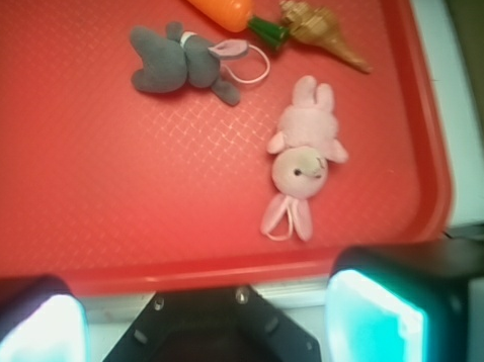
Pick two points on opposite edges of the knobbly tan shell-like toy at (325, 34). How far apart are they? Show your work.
True size ≈ 2.3 cm
Edges: (320, 47), (335, 16)
Size in the image = √((335 − 320)² + (47 − 16)²) = 34 px
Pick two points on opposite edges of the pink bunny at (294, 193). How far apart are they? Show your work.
True size ≈ 6.7 cm
Edges: (286, 238), (304, 146)
Size in the image = √((304 − 286)² + (238 − 146)²) = 94 px
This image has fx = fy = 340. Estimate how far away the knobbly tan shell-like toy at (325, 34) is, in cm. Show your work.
Distance = focal length × true size / size in the image = 340 × 2.3 / 34 = 23.0 cm
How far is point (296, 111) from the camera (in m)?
0.22
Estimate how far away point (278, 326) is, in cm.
21.6
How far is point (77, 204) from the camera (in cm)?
25.5
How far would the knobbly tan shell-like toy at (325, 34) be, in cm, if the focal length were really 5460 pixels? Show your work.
Distance = focal length × true size / size in the image = 5460 × 2.3 / 34 = 369.4 cm
